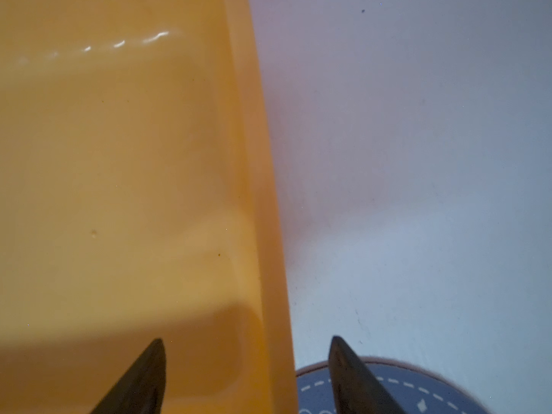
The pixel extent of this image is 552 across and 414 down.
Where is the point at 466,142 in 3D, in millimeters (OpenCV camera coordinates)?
(106, -34, 155)

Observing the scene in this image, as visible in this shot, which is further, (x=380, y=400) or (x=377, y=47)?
(x=377, y=47)

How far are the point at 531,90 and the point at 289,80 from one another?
0.442 ft

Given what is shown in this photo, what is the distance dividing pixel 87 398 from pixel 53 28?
198 millimetres

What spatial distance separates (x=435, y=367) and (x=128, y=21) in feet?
0.777

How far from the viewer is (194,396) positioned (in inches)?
5.91

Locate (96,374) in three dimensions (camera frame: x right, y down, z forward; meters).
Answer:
(-0.113, 0.098, 0.150)

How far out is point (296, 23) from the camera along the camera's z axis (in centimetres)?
15.7

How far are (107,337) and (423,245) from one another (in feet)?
0.641

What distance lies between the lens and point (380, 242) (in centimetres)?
15.3

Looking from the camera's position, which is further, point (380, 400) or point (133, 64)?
point (133, 64)

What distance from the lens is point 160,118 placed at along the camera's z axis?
0.148m

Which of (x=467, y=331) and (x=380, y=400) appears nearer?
(x=380, y=400)

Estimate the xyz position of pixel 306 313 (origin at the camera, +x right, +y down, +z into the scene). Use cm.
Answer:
(1.7, 5.8, 15.2)

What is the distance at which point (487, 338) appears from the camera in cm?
15.2

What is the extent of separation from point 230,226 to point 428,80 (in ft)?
0.459

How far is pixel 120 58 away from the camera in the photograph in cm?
14.2

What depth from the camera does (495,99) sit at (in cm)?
15.7

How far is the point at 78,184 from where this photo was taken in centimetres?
14.8

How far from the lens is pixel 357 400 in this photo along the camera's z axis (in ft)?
0.231

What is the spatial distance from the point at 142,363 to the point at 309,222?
0.106 metres
